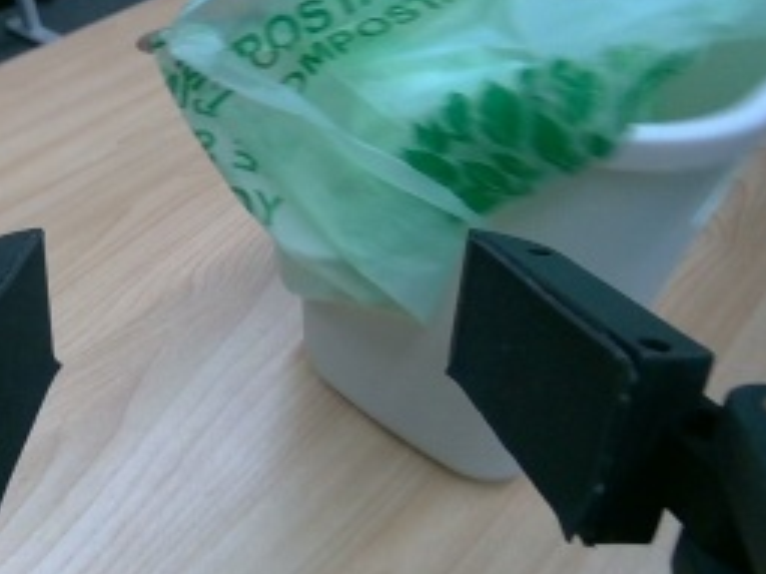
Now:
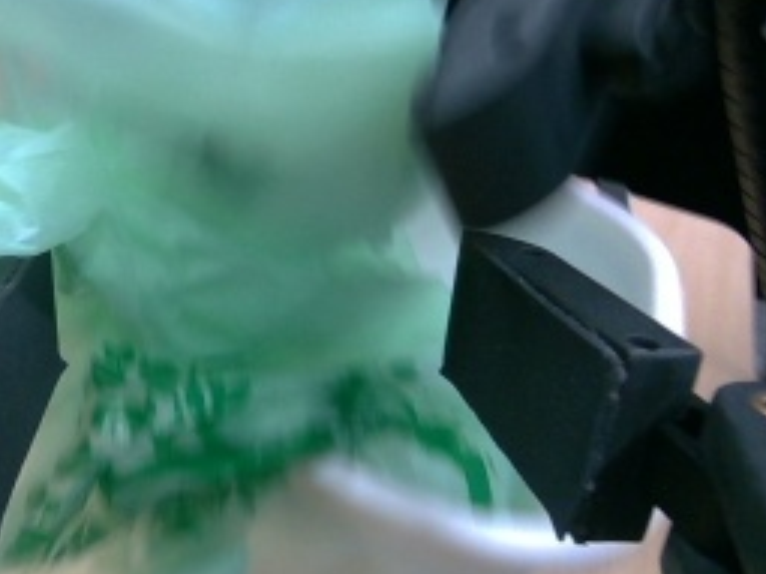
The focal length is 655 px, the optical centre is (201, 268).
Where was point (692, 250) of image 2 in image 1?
out of view
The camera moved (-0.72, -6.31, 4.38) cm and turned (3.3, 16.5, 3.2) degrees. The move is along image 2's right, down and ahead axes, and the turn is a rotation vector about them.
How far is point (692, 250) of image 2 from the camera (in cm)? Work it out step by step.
Match in image 1: out of view, so can't triangulate
Depth by eye ≈ 43.5 cm
